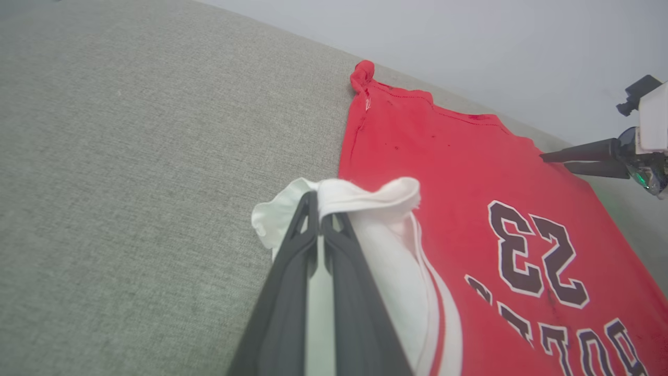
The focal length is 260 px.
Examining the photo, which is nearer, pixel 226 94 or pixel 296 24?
pixel 226 94

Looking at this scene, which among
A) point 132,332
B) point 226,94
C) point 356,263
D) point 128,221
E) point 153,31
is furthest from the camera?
point 153,31

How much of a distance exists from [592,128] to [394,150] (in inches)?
26.78

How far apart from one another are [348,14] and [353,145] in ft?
1.34

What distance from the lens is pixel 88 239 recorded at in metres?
0.14

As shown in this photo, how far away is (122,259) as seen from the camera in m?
0.14

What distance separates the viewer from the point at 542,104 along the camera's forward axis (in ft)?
1.88

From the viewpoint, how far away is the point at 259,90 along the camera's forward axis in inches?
9.71

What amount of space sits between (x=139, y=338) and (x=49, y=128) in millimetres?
158

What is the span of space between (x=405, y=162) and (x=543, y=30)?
1.603 feet

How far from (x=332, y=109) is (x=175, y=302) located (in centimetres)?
20.3

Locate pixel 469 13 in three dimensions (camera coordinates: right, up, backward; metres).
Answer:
(0.260, 0.314, -0.471)

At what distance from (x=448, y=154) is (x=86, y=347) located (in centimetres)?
30.5

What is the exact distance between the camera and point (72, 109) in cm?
17.9

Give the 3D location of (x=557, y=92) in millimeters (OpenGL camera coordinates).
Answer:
(501, 195, -547)

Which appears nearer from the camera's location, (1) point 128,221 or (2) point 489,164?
(1) point 128,221

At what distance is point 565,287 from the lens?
0.661 ft

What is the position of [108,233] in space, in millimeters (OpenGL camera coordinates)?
(-128, -31, -141)

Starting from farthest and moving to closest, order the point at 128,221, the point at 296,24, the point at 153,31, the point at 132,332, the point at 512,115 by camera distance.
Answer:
the point at 512,115 → the point at 296,24 → the point at 153,31 → the point at 128,221 → the point at 132,332

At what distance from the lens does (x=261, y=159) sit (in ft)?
0.64

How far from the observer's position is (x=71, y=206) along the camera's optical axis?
0.14 metres

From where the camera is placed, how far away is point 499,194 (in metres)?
0.25

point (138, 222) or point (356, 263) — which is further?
point (138, 222)
